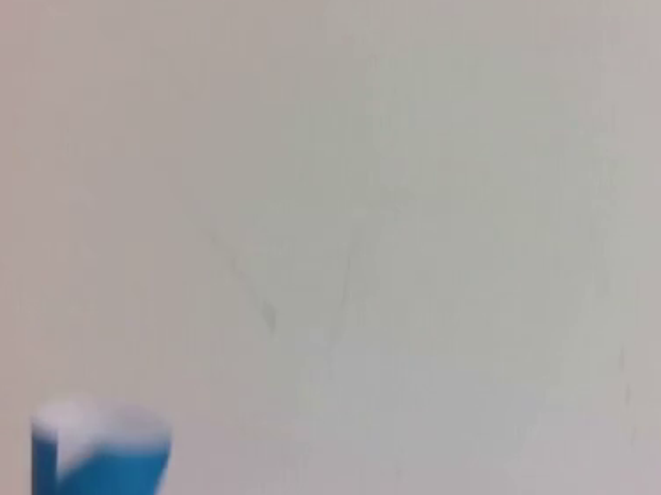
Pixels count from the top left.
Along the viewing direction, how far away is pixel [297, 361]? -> 0.597m
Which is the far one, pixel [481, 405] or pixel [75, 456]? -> pixel [481, 405]
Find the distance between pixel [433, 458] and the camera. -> 0.605m
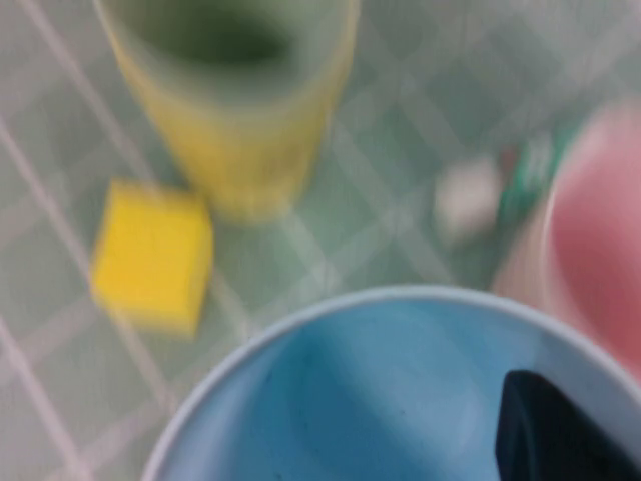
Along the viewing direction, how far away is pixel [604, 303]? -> 0.261m
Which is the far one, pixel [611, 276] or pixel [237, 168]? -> pixel [611, 276]
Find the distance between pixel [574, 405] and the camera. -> 0.102m
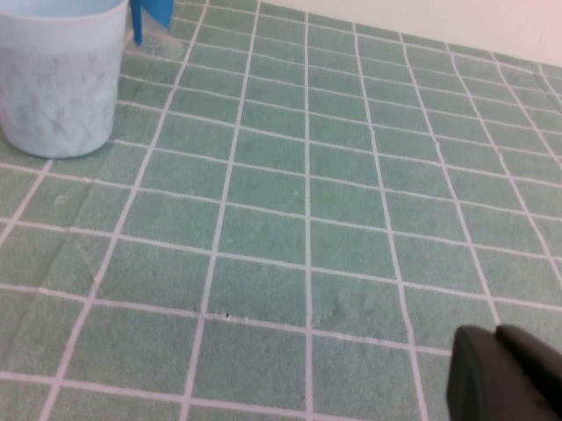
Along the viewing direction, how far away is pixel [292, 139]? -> 0.366m
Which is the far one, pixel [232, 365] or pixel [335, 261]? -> pixel [335, 261]
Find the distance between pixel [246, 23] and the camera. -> 0.504m
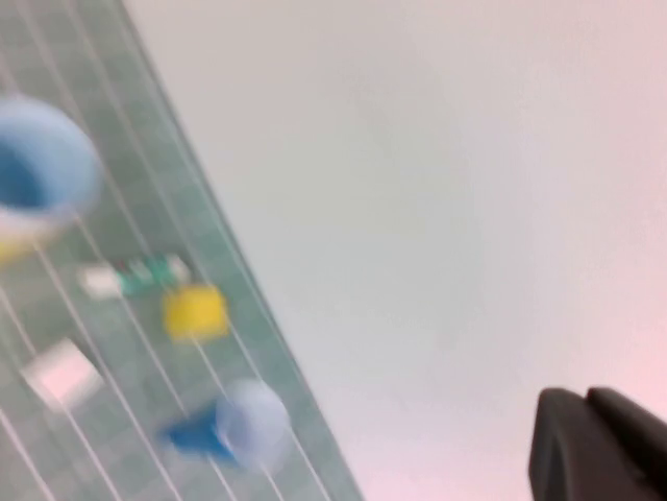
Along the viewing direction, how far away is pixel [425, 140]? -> 0.455m
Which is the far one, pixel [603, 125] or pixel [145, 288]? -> pixel [145, 288]
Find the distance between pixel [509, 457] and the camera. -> 0.500m
